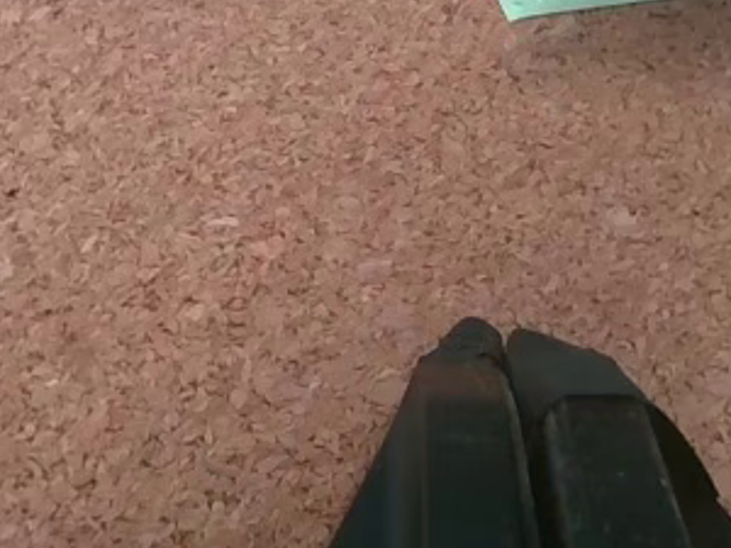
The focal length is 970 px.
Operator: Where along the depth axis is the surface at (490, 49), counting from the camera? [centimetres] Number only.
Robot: 13.6
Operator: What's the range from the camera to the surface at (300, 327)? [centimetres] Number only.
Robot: 11.0
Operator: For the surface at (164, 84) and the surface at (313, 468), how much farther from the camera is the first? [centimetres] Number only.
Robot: 3.3
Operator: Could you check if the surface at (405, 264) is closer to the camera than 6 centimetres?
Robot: Nope
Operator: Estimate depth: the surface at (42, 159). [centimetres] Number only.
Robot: 12.4
